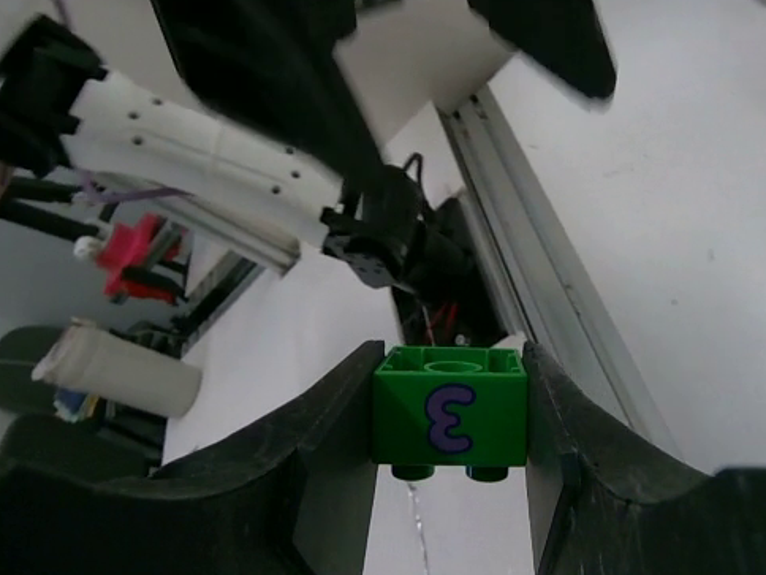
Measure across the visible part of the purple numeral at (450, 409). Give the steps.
Physical size ≈ 1.4 cm
Edges: (450, 385), (450, 453)
Size in the image = 453 − 385 = 68 px
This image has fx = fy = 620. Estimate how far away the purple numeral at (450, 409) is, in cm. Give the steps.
Distance from the camera = focal length × physical size / size in the image = 620 × 1.4 / 68 = 12.8 cm
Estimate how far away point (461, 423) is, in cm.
12.3
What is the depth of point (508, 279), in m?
0.551
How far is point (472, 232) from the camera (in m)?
0.602
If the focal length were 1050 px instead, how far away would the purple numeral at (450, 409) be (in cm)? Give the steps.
Distance from the camera = focal length × physical size / size in the image = 1050 × 1.4 / 68 = 21.6 cm
